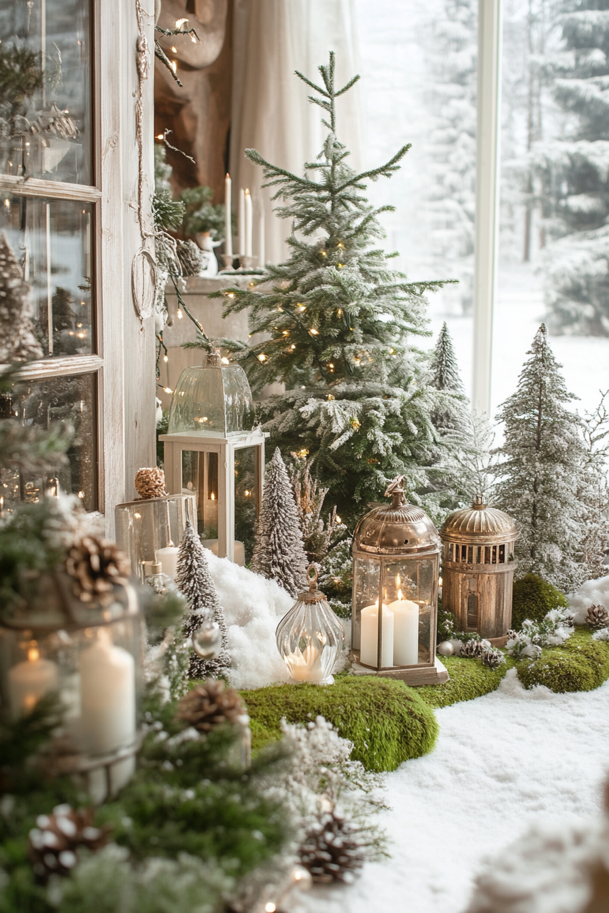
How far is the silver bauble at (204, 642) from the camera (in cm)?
115.2
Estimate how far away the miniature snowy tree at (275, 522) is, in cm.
206.2
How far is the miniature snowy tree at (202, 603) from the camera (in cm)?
171.2
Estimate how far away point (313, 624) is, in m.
1.660
